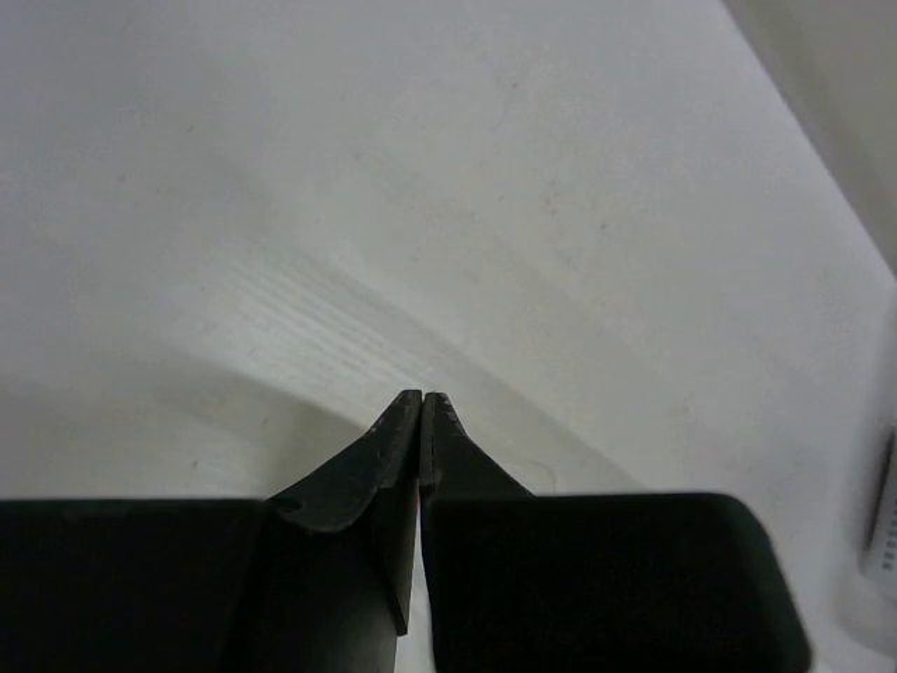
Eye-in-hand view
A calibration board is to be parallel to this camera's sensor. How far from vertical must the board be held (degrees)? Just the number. 56
